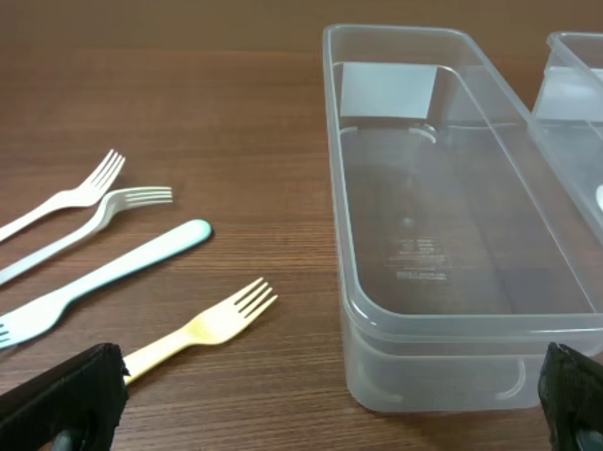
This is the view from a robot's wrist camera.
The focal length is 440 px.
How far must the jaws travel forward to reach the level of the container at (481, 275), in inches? 7.4 inches
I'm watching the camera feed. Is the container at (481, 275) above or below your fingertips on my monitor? above
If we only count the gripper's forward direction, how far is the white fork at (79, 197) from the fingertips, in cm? 23.6 centimetres
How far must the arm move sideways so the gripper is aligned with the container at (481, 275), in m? 0.104 metres right
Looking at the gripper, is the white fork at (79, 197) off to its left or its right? left
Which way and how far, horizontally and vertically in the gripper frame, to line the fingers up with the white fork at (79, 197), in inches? 7.9 inches left; 2.6 inches down
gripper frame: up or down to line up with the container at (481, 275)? down
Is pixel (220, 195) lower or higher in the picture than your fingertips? higher
